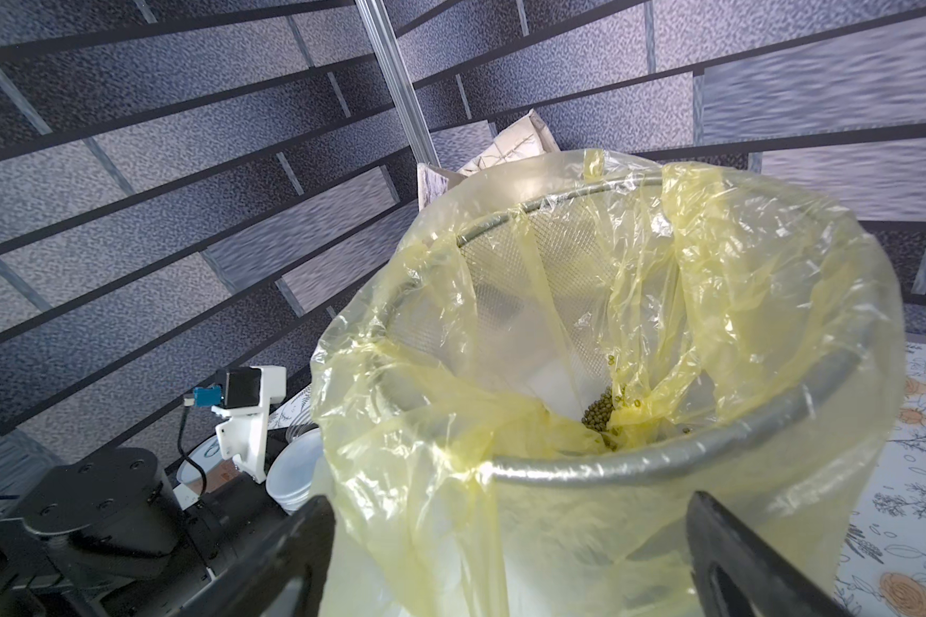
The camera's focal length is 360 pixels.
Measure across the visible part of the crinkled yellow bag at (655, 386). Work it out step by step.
True size ≈ 20.9 cm
Endpoints: (312, 390), (901, 384)
Size in pixels = √((901 - 312)² + (390 - 384)²) = 589 px
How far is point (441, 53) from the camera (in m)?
0.658
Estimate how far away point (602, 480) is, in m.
0.101
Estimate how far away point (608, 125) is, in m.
0.542
